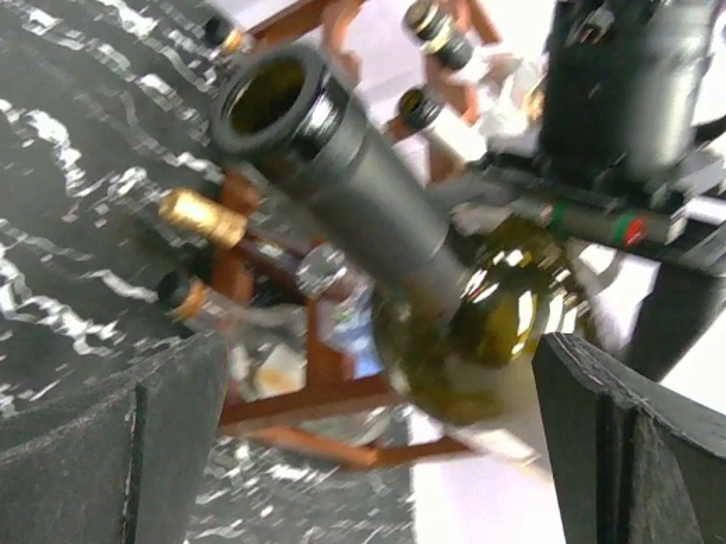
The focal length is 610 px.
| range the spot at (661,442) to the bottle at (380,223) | 0.076 m |
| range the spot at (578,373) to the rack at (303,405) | 0.323 m |
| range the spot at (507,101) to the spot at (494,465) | 0.444 m |
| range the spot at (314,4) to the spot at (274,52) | 0.544 m |
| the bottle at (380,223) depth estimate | 0.136 m |
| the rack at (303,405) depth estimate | 0.417 m |
